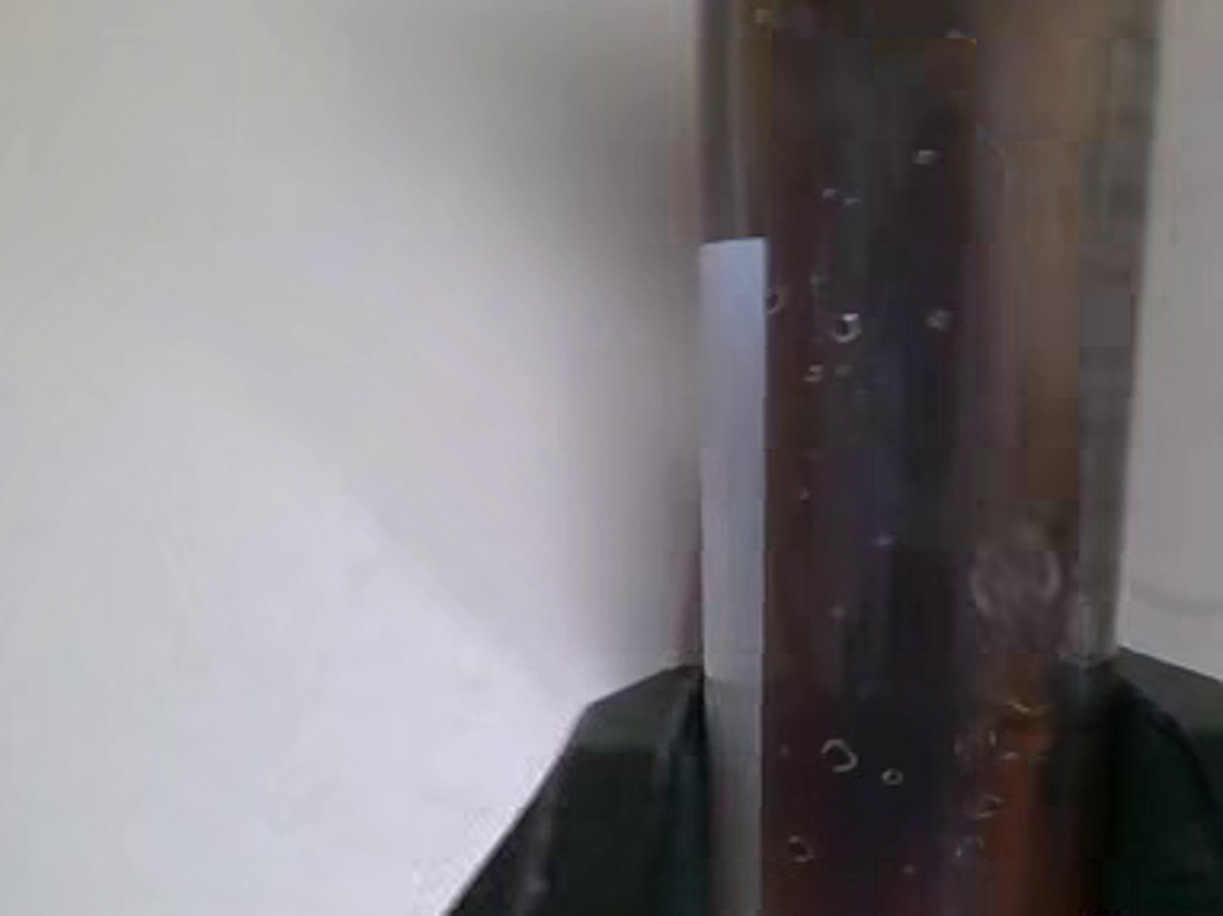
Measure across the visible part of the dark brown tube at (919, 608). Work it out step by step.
Physical size ≈ 2.6 cm
Edge pixels: (709, 608), (1112, 608)
Apparent size = 1112 − 709 = 403 px
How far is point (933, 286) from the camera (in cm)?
6.8
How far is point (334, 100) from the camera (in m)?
0.097
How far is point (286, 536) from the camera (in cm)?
10.5
